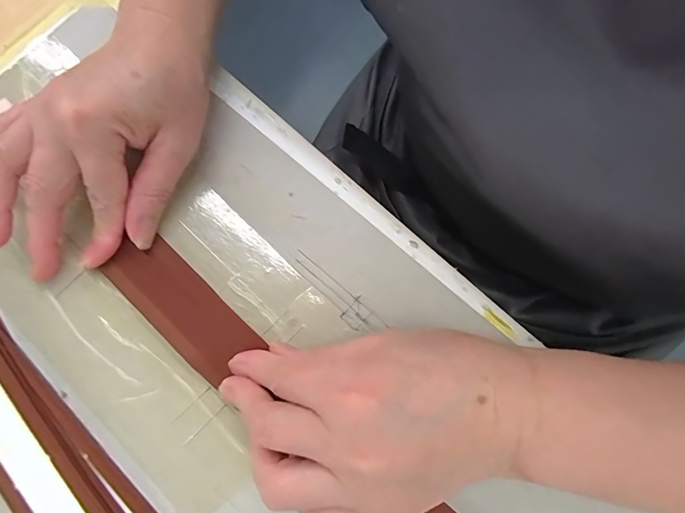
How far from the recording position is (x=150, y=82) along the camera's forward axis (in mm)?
213

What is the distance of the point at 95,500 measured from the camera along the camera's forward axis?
0.211 metres

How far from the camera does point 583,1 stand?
0.167 m

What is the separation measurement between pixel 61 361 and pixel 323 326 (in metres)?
0.146

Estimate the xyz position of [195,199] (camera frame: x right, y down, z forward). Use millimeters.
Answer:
(-88, -34, 254)

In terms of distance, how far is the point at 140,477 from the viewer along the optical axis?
220 mm

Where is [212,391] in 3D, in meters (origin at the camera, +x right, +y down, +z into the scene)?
(-0.071, 0.074, 0.233)

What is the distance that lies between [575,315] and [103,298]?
0.337 meters

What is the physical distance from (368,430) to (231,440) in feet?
0.316

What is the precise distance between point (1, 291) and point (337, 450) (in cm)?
20.9

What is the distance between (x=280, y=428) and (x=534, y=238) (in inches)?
7.08

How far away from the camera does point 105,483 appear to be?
0.216 meters

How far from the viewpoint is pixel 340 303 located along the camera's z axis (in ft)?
0.797

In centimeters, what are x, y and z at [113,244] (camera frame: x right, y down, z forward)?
(-12.8, -0.7, 23.6)

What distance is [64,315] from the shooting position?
0.786 ft

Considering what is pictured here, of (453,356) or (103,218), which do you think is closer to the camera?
(453,356)

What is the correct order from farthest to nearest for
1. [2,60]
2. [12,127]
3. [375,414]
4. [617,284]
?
1. [2,60]
2. [617,284]
3. [12,127]
4. [375,414]

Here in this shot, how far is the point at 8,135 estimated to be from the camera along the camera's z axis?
8.47 inches

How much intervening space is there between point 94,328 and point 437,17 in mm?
241

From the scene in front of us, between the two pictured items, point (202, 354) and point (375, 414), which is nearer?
point (375, 414)

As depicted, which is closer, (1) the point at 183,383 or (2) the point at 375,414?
(2) the point at 375,414

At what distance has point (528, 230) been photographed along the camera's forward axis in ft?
0.846

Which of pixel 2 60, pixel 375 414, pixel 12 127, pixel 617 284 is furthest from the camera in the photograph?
pixel 2 60
